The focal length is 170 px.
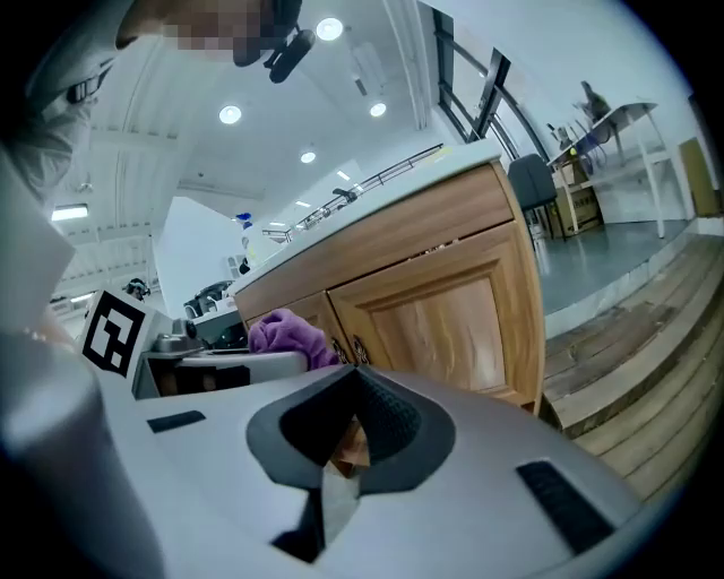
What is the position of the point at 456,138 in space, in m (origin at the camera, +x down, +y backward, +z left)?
(-4.048, -3.493, -2.686)

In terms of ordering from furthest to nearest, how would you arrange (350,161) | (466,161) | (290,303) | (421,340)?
(350,161), (290,303), (421,340), (466,161)

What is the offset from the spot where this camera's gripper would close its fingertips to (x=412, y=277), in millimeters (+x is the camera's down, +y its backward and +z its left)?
(-62, -108, -75)

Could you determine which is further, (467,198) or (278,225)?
(278,225)

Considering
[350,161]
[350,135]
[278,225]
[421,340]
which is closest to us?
[421,340]

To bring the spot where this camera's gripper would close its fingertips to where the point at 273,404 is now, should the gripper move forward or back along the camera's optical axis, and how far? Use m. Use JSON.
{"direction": "back", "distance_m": 0.046}

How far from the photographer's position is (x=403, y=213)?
0.20 metres

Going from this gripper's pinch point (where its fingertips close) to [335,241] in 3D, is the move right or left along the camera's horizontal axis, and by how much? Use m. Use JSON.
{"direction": "left", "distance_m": 0.028}

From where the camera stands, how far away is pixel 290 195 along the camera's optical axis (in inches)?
223.36

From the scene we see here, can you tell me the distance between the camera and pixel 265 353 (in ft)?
0.41

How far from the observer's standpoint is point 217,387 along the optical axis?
9.2cm

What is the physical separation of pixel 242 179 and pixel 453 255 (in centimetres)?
609.5

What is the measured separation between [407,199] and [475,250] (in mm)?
104

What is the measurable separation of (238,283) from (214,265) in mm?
3586

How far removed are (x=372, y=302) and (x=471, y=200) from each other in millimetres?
185

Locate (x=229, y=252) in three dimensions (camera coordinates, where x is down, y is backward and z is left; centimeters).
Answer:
(-70.4, -321.3, 286.6)

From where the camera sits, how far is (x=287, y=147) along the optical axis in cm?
397.7

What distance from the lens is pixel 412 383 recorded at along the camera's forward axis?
80 millimetres

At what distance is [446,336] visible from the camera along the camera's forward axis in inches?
8.66

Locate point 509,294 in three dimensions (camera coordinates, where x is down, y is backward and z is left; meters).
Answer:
(0.012, -0.173, -0.187)

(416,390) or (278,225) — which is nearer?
(416,390)

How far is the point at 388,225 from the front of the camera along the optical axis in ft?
0.70

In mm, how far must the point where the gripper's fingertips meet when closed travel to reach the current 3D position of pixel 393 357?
174

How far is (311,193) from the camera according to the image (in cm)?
586.6

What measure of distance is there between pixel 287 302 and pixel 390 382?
273mm

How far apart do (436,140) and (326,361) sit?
6.72 m
